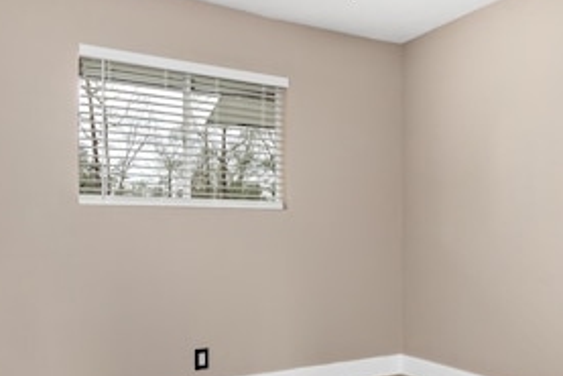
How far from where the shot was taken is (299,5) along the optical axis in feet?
13.9

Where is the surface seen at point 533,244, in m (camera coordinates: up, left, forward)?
(-0.33, -1.46, 3.59)

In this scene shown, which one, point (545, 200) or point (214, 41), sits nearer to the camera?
point (545, 200)

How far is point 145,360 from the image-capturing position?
3979 mm

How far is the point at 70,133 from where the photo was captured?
12.9 feet

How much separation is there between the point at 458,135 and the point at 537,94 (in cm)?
76

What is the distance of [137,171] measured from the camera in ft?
13.5

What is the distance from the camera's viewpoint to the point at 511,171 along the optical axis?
12.4 feet

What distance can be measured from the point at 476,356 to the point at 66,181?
2.62m

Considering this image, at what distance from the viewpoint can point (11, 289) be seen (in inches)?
147

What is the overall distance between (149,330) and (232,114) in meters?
1.43

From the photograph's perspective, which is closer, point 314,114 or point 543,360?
point 543,360

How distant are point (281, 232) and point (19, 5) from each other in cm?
189

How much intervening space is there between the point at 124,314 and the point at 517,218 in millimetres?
2348

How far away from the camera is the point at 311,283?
4500 millimetres

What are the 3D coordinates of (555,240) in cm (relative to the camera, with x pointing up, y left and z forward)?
(-29, -153, 343)

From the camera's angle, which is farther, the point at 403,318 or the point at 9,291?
the point at 403,318

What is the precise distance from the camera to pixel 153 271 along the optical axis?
4064 mm

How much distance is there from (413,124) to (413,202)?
0.57 meters

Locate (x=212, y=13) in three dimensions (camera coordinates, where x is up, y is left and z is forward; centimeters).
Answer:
(106, 38, 434)

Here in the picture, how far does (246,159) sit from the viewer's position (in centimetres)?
442
